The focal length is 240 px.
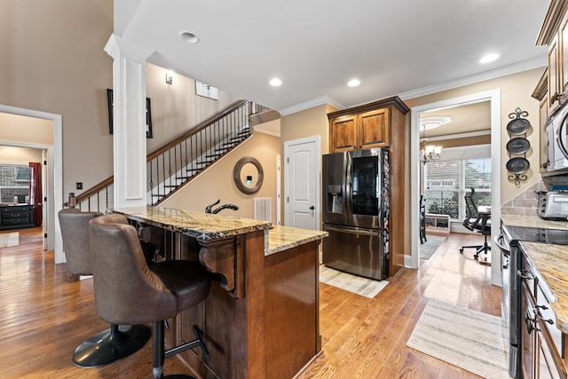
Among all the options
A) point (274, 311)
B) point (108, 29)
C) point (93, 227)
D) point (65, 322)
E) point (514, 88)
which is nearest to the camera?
point (93, 227)

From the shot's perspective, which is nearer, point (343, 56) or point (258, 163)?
point (343, 56)

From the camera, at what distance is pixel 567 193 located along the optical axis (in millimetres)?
2086

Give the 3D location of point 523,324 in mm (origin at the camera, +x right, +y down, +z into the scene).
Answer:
(1312, 740, 1306)

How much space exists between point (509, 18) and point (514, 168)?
5.41 feet

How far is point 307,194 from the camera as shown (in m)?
4.09

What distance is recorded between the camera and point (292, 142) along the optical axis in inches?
169

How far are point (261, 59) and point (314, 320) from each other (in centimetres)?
269

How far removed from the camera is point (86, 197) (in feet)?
12.3

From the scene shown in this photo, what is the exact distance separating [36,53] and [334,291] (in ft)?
18.3

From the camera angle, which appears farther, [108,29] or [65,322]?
[108,29]

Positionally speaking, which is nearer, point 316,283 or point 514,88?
point 316,283

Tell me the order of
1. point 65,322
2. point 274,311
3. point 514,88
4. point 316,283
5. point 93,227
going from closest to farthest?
point 93,227 < point 274,311 < point 316,283 < point 65,322 < point 514,88

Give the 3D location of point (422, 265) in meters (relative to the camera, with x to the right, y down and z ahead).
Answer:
(2.18, 1.21, 3.76)

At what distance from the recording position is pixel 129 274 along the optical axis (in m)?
1.05

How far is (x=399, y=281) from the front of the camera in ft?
10.3

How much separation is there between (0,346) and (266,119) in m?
4.91

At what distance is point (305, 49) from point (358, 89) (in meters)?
1.33

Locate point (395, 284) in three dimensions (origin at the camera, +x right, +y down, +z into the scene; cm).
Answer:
(143, 122, 305)

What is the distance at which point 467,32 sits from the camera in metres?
2.23

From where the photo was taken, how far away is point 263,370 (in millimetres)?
1293

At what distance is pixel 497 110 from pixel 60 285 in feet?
19.5

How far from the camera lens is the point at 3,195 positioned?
740 centimetres
